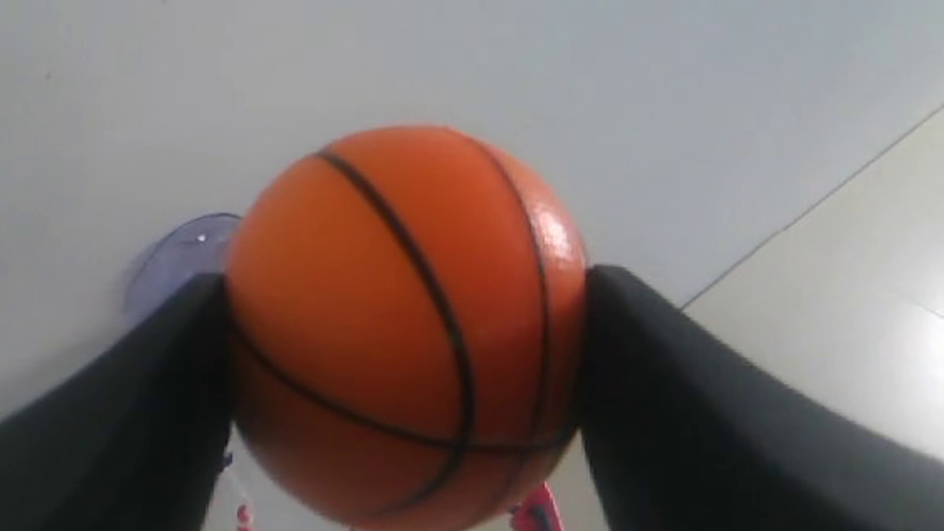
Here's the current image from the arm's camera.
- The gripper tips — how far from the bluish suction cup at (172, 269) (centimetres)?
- Approximately 10.7cm.
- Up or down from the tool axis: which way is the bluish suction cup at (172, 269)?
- Down.
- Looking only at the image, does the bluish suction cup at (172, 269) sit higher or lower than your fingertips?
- Higher.
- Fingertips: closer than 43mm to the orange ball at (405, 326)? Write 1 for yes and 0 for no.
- 1
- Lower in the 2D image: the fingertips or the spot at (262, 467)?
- The spot at (262, 467).
